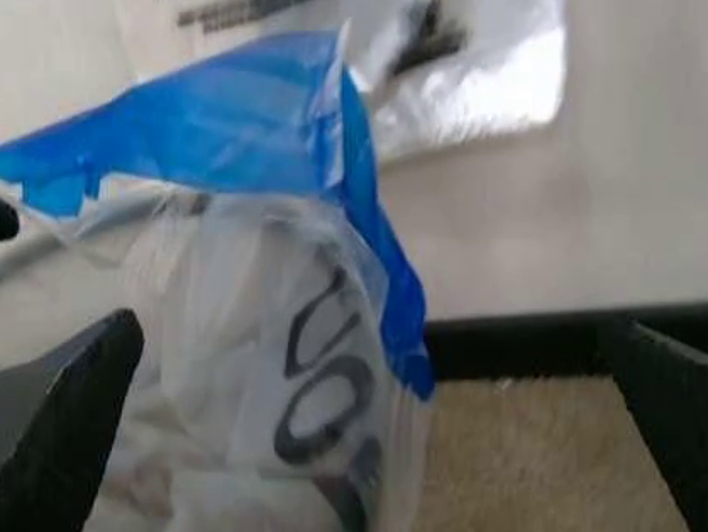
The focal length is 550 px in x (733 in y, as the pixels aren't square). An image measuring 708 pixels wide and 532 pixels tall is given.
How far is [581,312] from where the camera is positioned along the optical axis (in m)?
0.449

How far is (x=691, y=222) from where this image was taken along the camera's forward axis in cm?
40.3

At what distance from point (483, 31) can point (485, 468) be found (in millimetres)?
246

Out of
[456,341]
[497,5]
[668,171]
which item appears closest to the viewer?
[497,5]

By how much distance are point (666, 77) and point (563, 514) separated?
229 millimetres

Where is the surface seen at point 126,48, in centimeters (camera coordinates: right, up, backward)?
(-17.7, 12.6, -42.3)

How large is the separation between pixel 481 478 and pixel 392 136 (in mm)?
215

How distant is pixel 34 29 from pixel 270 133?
36.2 centimetres

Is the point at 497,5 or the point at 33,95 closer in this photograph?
the point at 497,5

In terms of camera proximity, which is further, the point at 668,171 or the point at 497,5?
the point at 668,171

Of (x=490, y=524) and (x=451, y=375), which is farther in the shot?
(x=451, y=375)

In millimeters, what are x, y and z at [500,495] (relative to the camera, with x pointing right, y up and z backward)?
(110, -130, -418)

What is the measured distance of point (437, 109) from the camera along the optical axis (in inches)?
13.43

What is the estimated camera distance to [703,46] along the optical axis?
0.356 m

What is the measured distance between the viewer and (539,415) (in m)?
0.455

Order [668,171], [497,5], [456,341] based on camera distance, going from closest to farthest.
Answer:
[497,5] < [668,171] < [456,341]

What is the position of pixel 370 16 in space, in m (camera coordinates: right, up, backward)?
(0.008, 0.106, -0.324)

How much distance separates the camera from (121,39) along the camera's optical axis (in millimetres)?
424

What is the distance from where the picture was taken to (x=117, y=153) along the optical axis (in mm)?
189

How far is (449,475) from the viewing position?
0.438 meters

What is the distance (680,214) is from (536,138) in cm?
10.7

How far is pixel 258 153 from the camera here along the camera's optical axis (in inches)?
7.32

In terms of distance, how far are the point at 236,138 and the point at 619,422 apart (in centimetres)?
37.0
